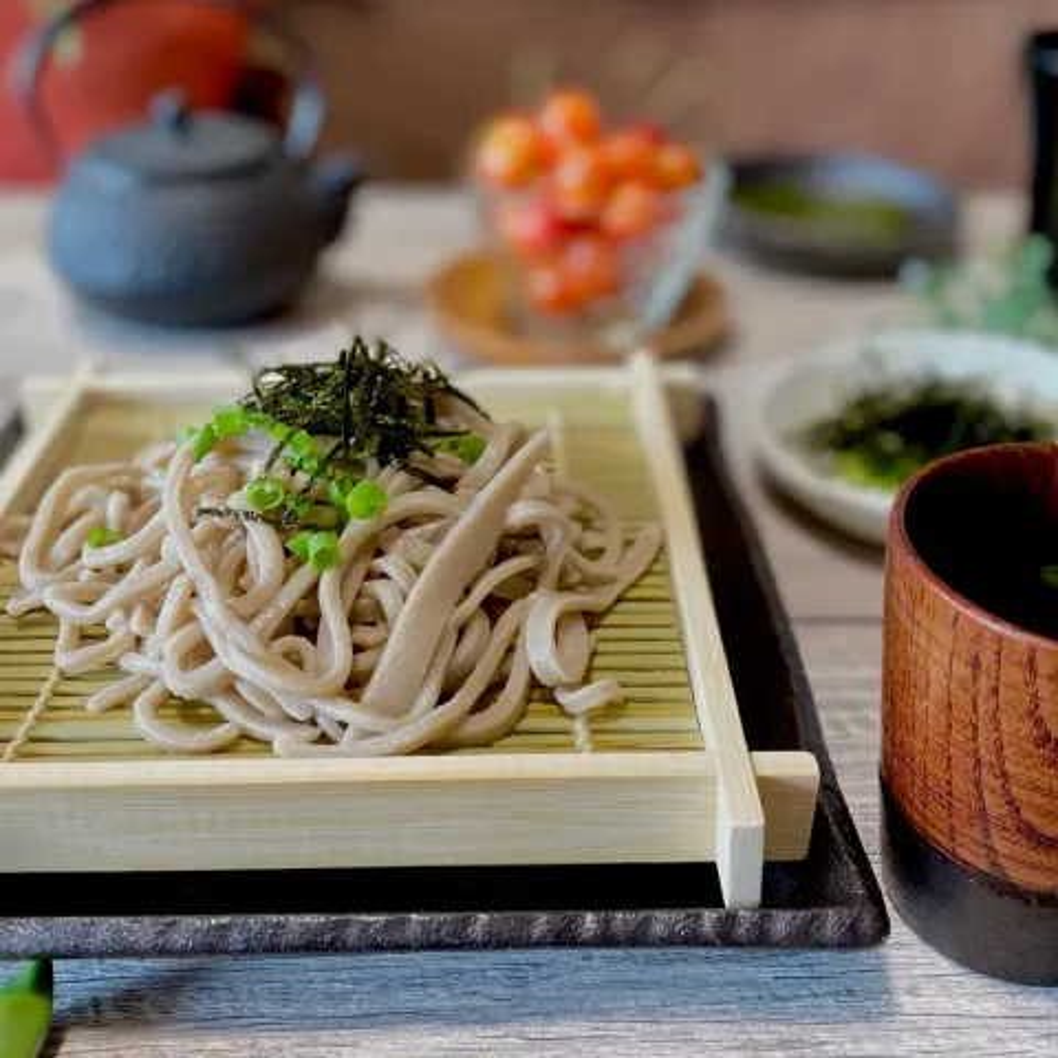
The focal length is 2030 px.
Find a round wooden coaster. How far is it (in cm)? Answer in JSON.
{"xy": [501, 344], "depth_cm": 84.3}
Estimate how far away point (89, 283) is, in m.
0.863
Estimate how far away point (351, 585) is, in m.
0.608
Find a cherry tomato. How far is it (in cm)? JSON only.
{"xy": [580, 184], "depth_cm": 85.7}
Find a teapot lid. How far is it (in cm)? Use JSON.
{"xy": [184, 146], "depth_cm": 86.6}
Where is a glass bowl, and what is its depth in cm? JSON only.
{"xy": [600, 261], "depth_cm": 86.5}
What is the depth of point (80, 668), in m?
0.604
